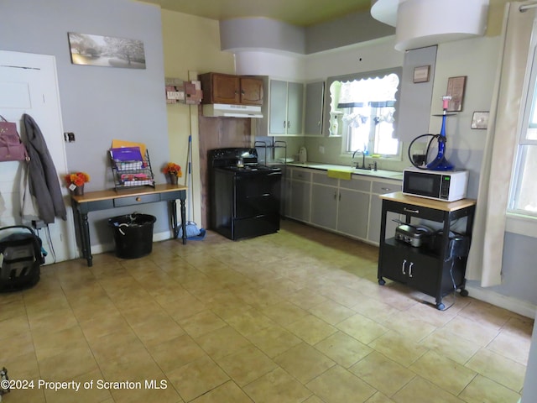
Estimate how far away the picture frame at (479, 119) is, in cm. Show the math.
Opposite edges: (480, 111), (480, 129)
Actual span: about 15.8 cm
Span in pixels = 129 - 111 = 18 px
Focal length: about 340 px
Distance from the camera = focal length * actual span / span in pixels = 340 * 15.8 / 18 = 298.4 cm
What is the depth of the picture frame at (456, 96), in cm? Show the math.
Opposite edges: (457, 76), (453, 112)
Actual span: about 31.7 cm
Span in pixels = sqrt((457 - 453)^2 + (112 - 76)^2) = 36 px
Distance from the camera = focal length * actual span / span in pixels = 340 * 31.7 / 36 = 299.4 cm
